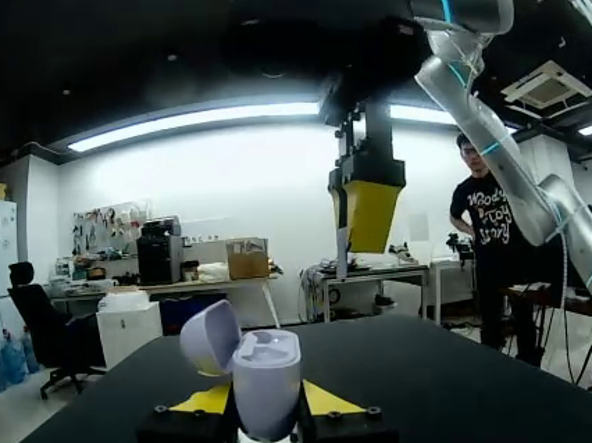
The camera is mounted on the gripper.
<question>What is the distance between the camera and the spot at (323, 206)? Roughly is fine.</question>
<answer>3.2 metres</answer>
<question>Find the distance between the spot at (57, 297) and the camera. Roughly is fine.</question>
<answer>2.3 metres</answer>
<question>If I drew a straight line from the spot at (439, 420) to the case near (266, 389), how long would it be? Roughly is fine.</question>
<answer>0.3 metres</answer>
<question>From where this photo was taken, how far away is the spot at (103, 264)? Roughly is fine.</question>
<answer>2.9 metres</answer>
<question>How far is the spot at (352, 360) from where the picture was taken? Roughly is fine.</question>
<answer>0.5 metres</answer>
<question>What's the depth to the spot at (199, 299)? Roughly is fine.</question>
<answer>2.7 metres</answer>
<question>I'd like the distance from the camera to the spot at (117, 102). Roughly is fine.</question>
<answer>2.8 metres</answer>
<question>The spot at (103, 264) from the spot at (199, 299), distance? Roughly is fine.</question>
<answer>1.4 metres</answer>
